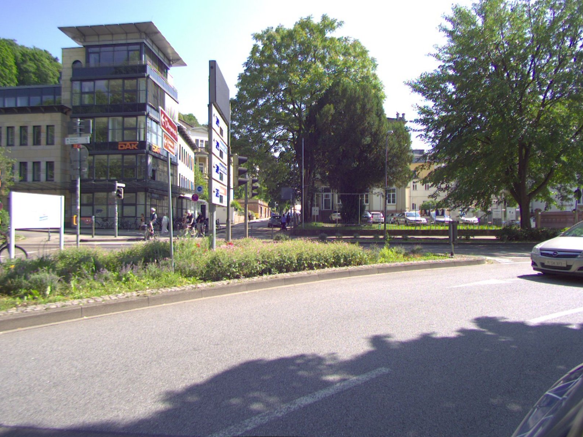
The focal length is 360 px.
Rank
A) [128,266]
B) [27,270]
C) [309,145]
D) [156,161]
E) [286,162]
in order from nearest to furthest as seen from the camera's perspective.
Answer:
[27,270], [128,266], [309,145], [156,161], [286,162]

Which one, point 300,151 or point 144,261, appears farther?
point 300,151

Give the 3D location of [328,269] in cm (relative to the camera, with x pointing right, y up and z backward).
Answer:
(90, -120, -890)

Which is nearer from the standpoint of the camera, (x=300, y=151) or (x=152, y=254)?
(x=152, y=254)

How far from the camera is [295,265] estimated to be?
28.8 ft

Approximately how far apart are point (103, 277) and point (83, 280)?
0.58 m

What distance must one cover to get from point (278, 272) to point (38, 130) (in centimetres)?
3815

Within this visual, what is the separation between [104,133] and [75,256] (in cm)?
3213

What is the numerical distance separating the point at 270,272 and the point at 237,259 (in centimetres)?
97

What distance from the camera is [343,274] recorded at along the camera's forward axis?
29.1 feet

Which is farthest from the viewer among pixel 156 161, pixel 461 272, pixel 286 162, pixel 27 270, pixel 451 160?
pixel 286 162

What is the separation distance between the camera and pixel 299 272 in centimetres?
845

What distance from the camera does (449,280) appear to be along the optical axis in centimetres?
849

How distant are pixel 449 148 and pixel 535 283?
16.9 meters

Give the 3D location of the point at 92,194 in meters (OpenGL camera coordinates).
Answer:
(-18.03, 2.07, -31.51)

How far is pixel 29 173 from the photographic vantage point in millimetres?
32486

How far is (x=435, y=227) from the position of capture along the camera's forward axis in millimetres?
30205

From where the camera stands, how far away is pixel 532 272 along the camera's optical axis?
9587mm

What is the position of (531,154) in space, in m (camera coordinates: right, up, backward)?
(13.78, 3.55, -21.80)

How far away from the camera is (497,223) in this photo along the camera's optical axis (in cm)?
3014

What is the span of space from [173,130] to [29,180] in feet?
108

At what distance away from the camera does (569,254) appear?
28.3ft

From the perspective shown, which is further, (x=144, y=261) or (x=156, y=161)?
(x=156, y=161)
